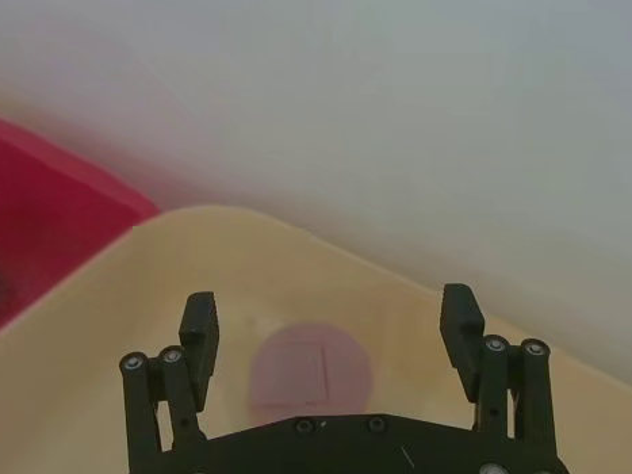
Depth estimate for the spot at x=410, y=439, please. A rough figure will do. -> 11 centimetres.
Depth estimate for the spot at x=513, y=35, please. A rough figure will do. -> 17 centimetres.
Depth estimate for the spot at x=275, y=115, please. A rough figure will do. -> 25 centimetres.
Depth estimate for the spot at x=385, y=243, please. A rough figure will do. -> 26 centimetres.
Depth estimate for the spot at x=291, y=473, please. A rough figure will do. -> 11 centimetres.
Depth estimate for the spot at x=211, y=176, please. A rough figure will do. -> 31 centimetres.
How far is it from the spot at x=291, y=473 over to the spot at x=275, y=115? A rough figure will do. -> 18 centimetres.
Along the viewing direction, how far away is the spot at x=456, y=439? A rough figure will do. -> 11 centimetres.
